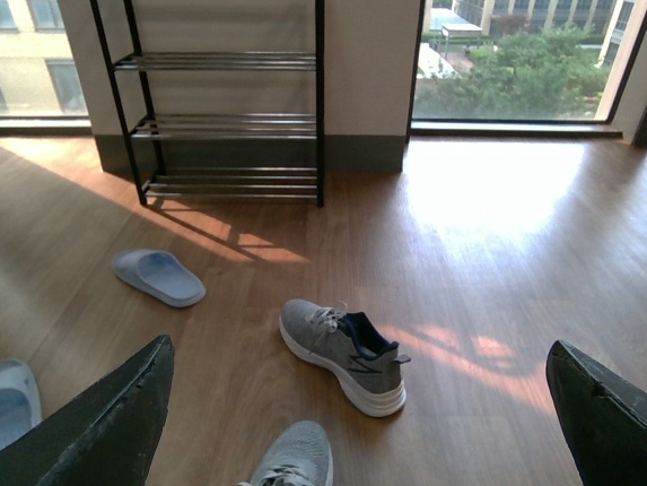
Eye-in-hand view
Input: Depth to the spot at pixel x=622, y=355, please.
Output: The camera sees the spot at pixel x=622, y=355 at a depth of 77.8 centimetres.
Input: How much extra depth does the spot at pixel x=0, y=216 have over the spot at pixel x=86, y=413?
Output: Subtracting the depth of the spot at pixel x=86, y=413 from that of the spot at pixel x=0, y=216 gives 108.7 centimetres.
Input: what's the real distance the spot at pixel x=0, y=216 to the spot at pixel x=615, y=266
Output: The spot at pixel x=615, y=266 lies at a distance from the spot at pixel x=0, y=216 of about 151.2 centimetres.
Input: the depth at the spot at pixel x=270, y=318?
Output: From the lens, the spot at pixel x=270, y=318 is about 85.0 centimetres away.
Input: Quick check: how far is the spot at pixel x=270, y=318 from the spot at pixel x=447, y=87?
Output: The spot at pixel x=270, y=318 and the spot at pixel x=447, y=87 sit about 134.0 centimetres from each other.
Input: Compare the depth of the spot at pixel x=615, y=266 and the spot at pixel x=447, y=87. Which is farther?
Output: Between the spot at pixel x=615, y=266 and the spot at pixel x=447, y=87, the more distant from the lens is the spot at pixel x=447, y=87.
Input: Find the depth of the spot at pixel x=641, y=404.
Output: In camera coordinates, the spot at pixel x=641, y=404 has a depth of 7.7 centimetres.
